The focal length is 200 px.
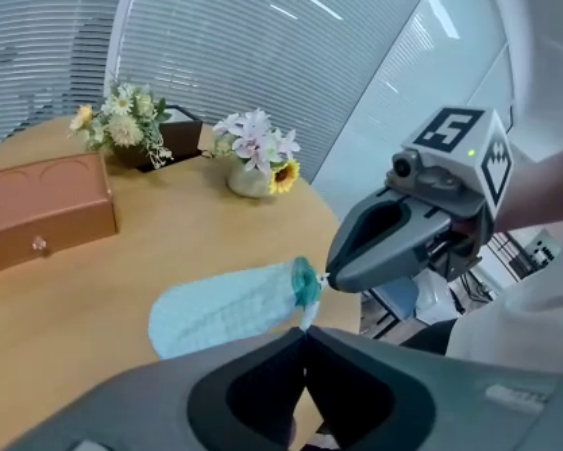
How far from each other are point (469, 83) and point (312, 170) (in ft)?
5.341

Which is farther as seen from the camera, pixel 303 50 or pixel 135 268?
pixel 303 50

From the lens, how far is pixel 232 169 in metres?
0.502

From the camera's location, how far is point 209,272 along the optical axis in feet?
1.076

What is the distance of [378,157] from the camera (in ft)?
4.536

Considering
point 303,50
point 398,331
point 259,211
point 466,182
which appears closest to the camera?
point 466,182

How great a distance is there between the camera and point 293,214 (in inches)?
21.78

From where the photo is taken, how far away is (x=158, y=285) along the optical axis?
0.907 feet

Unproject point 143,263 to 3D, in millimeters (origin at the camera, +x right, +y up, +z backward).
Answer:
(-215, -58, -289)

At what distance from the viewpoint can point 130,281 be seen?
26.2cm

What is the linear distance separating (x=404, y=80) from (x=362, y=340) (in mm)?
1476

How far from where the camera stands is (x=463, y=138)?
0.113m

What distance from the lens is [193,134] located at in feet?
1.676

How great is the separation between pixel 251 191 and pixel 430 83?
1.492m

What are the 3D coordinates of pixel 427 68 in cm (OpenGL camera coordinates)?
(90.4, 103.6, -91.9)

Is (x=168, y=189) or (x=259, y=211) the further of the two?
(x=259, y=211)

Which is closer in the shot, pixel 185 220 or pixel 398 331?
pixel 185 220

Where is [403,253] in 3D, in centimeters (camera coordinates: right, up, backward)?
(8.7, -2.0, -13.1)

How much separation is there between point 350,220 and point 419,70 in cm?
145.5

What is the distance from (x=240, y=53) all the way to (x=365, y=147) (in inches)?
37.88

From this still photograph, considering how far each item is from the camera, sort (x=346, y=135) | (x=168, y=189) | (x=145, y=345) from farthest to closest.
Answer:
(x=346, y=135)
(x=168, y=189)
(x=145, y=345)

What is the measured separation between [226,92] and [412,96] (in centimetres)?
117.5

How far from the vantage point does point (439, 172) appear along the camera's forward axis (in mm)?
138
